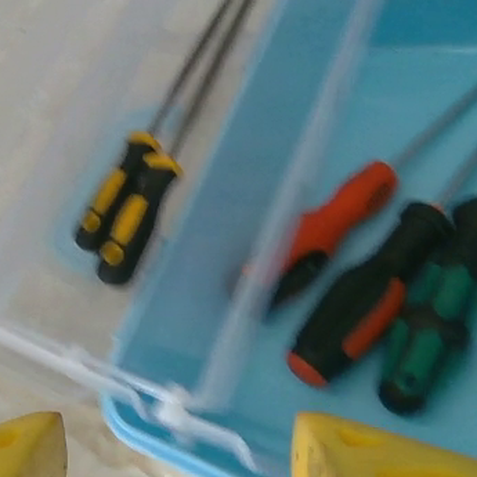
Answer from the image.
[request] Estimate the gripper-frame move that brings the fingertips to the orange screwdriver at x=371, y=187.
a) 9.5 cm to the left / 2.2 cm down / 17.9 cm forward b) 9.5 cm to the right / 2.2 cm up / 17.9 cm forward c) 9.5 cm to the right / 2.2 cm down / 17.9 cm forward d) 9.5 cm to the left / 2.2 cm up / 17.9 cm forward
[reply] c
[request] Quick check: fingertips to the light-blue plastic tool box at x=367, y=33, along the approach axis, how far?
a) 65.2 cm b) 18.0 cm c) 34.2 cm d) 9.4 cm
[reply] b
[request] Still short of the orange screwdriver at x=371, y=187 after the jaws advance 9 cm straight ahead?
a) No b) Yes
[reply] b
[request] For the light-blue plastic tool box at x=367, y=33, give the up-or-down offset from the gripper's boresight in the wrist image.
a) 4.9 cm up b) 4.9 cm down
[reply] a
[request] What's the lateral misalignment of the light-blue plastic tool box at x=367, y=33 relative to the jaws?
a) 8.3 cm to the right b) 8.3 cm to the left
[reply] a
